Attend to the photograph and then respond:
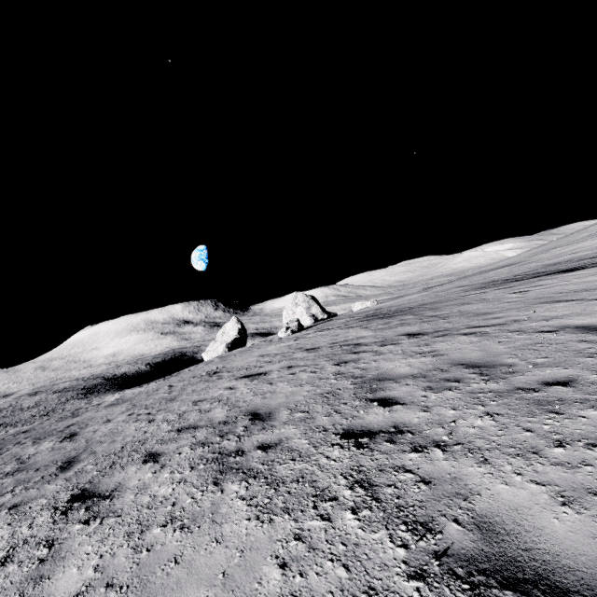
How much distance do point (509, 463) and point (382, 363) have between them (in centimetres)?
424

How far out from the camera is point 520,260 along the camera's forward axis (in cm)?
3291

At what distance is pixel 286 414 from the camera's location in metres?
5.42

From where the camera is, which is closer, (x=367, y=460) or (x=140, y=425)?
(x=367, y=460)

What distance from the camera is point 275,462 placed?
388cm

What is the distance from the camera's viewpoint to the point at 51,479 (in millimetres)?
5441

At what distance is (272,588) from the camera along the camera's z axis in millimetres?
2203

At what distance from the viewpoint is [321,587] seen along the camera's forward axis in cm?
212

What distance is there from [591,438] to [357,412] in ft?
8.79

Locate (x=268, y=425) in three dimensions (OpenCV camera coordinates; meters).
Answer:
(-0.52, 2.19, 5.14)

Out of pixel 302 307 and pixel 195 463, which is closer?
pixel 195 463

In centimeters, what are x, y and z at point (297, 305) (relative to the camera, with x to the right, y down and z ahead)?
(-21, 106, 4506)

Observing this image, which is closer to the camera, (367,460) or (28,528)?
(367,460)

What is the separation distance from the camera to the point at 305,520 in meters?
2.77

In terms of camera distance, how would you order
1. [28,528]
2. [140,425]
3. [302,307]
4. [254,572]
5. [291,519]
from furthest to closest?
[302,307] → [140,425] → [28,528] → [291,519] → [254,572]

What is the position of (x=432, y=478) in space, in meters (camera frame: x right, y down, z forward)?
(1.30, 1.75, 2.91)

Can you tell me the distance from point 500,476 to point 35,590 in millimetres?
4449

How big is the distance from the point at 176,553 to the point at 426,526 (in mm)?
2266

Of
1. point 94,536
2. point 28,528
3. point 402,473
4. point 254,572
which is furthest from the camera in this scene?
point 28,528

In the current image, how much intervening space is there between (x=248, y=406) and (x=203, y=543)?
380cm

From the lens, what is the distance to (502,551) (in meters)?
2.06

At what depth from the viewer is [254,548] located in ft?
8.52

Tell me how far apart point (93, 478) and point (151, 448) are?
0.95 metres
